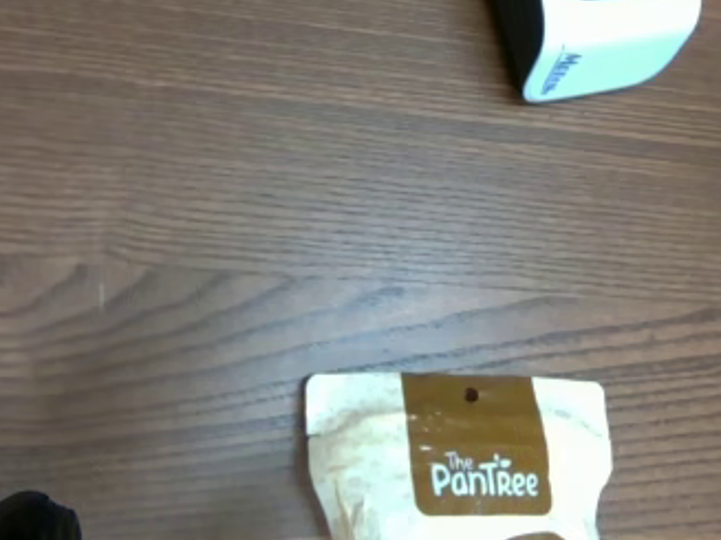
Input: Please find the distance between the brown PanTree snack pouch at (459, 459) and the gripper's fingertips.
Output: 22.5 cm.
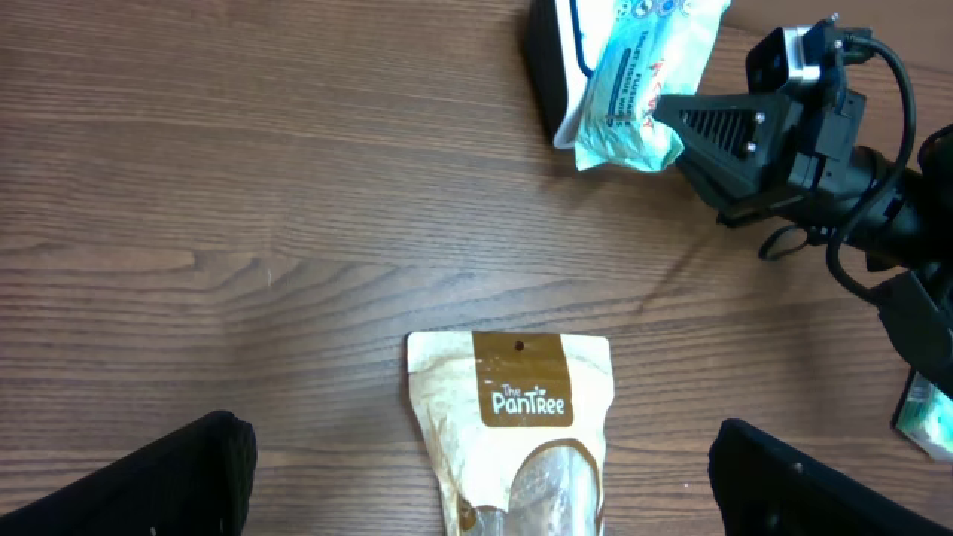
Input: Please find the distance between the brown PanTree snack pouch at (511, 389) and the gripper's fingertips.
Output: 22.5 cm.
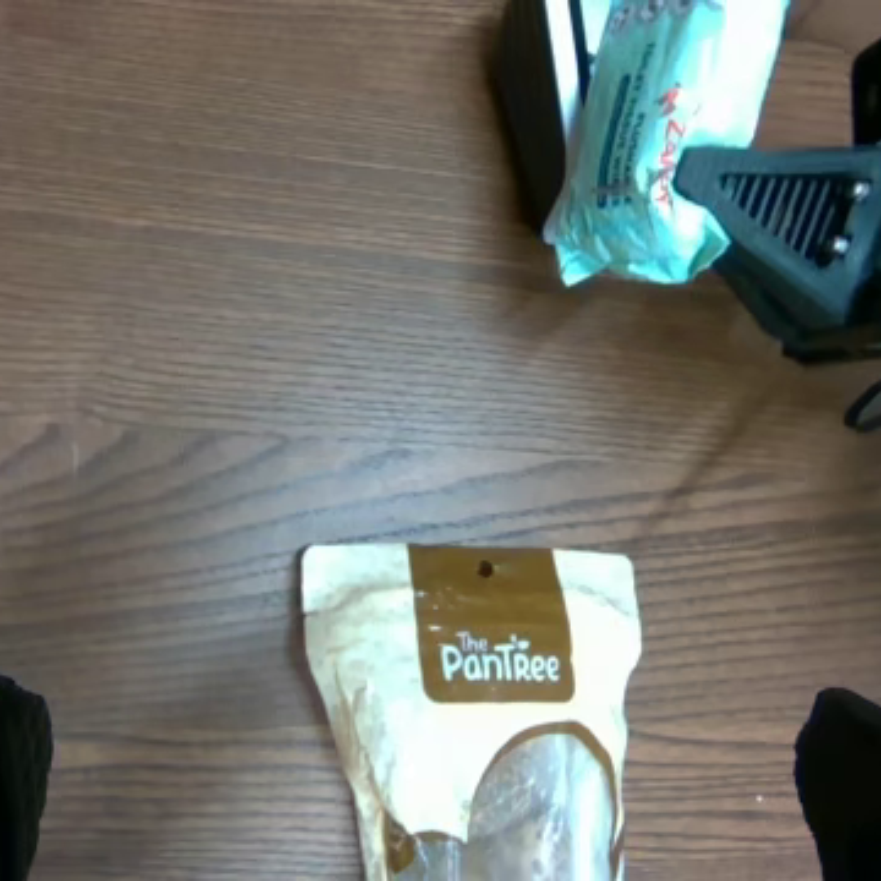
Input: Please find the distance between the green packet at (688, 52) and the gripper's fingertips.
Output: 26.0 cm.
